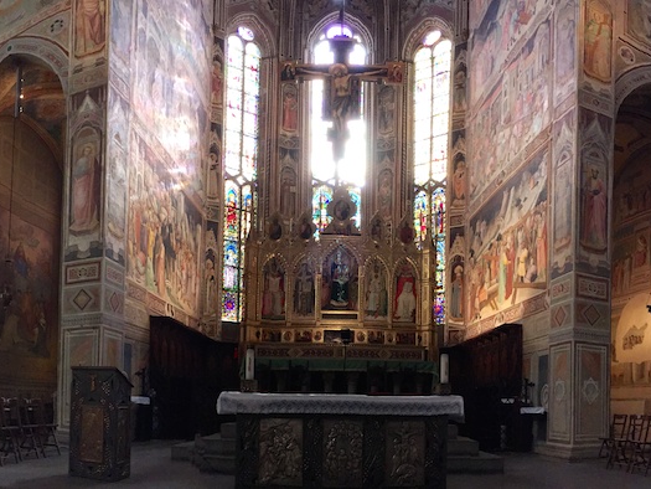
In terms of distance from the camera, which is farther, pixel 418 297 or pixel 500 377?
pixel 418 297

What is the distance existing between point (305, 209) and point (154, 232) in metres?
9.41

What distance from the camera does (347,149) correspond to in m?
29.4

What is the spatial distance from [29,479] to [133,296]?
729cm

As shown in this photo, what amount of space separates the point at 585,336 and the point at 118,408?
908 centimetres

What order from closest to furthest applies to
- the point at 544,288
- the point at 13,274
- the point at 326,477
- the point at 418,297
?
the point at 326,477 < the point at 544,288 < the point at 13,274 < the point at 418,297

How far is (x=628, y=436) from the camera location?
16224 millimetres

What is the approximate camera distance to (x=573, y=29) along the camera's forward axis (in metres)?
17.4

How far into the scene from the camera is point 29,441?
15754 millimetres

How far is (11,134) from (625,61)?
14.4 meters

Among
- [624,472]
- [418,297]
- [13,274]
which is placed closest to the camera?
[624,472]

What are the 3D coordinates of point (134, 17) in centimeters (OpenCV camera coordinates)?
(-389, -462, 1850)

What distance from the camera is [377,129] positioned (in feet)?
97.4

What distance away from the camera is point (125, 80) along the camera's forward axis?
18.1m

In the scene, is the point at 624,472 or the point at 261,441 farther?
the point at 624,472

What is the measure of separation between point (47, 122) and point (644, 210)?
15466 millimetres

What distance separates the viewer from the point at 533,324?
1833 cm

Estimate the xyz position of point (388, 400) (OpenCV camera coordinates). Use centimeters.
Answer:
(72, 177, 1021)

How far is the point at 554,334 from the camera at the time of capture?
17019mm

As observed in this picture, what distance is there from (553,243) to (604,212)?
1134mm

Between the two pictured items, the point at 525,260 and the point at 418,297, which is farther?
the point at 418,297

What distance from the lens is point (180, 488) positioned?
10594 mm

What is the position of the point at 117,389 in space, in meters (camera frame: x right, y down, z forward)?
(-2.57, 1.78, 11.19)
